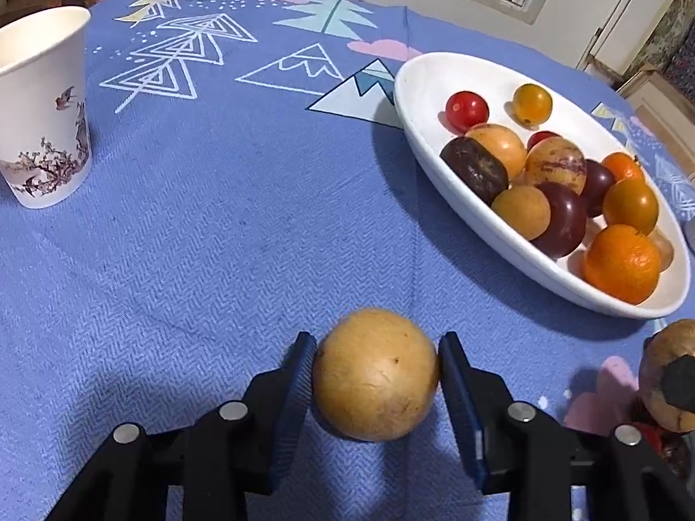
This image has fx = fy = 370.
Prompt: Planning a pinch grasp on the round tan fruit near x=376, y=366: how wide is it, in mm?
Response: 37 mm

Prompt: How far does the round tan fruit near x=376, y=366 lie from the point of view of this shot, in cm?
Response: 9.9 cm

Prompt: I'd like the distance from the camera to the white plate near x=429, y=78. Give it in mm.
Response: 247 mm

